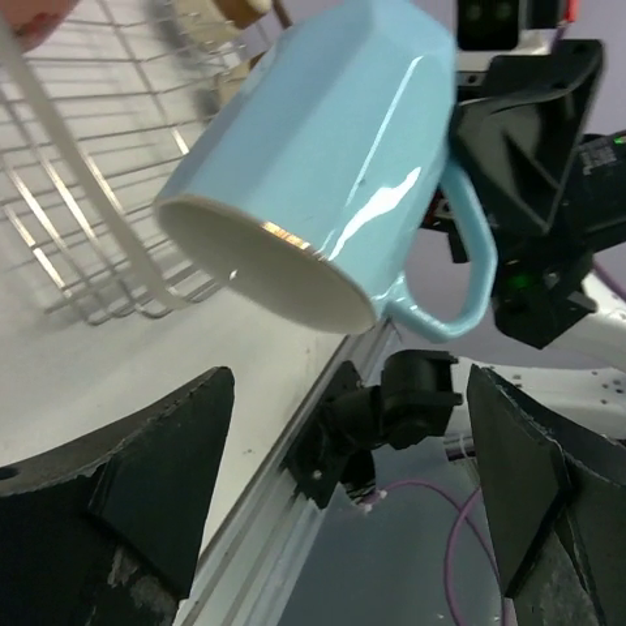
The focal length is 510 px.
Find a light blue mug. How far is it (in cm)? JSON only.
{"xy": [296, 201], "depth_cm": 13.9}
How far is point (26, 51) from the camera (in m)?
0.35
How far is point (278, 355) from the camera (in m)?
0.55
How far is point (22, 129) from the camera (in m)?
0.30
